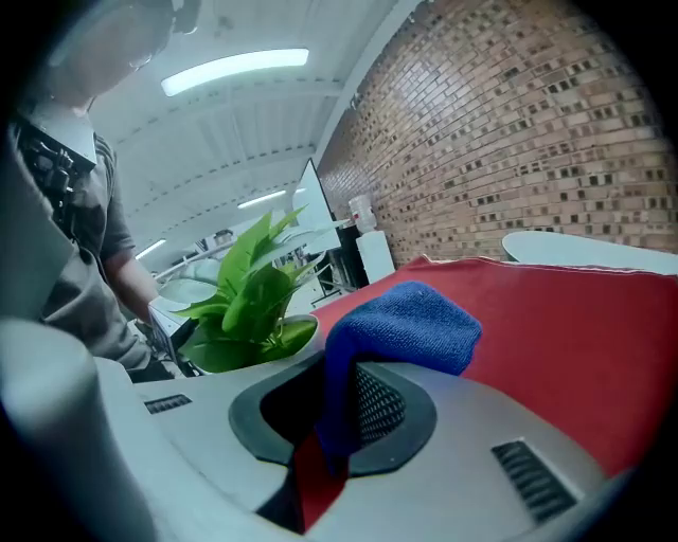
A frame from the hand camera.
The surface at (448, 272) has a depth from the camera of 34 centimetres.
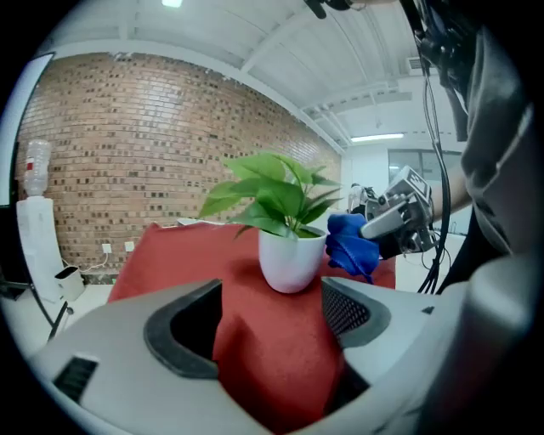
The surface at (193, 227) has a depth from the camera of 46 centimetres.
